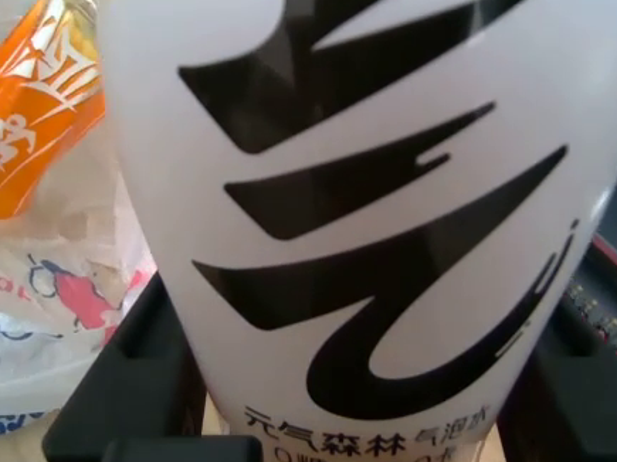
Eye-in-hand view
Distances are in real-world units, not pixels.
How far is the point at (560, 81) located from the point at (325, 418)?
5.4 cm
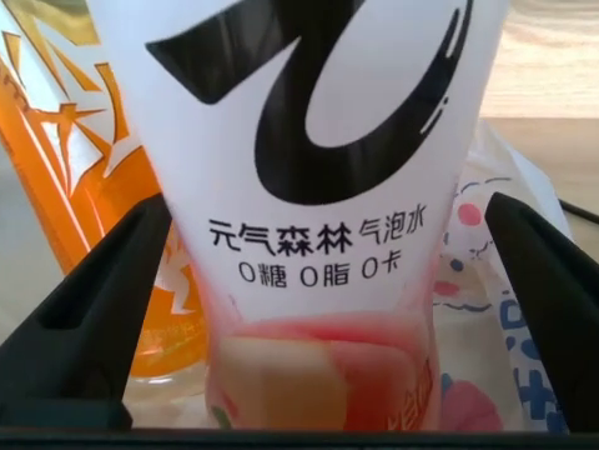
How far is the point at (124, 365) located from the point at (530, 31)?
42.4 cm
